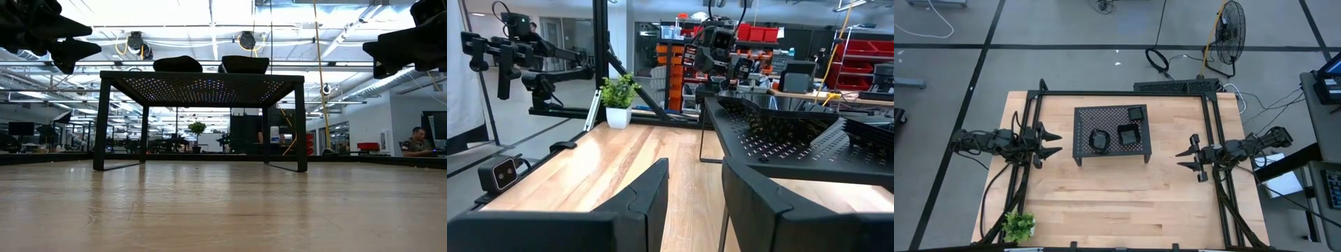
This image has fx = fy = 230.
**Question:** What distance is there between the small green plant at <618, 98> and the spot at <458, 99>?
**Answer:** 2.15 meters

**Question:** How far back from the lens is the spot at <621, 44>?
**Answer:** 4.25 meters

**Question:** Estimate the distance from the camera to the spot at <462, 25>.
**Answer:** 1.94 meters

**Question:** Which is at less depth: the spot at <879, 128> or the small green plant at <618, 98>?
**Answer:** The spot at <879, 128>

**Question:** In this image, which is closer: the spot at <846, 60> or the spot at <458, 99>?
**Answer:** The spot at <458, 99>

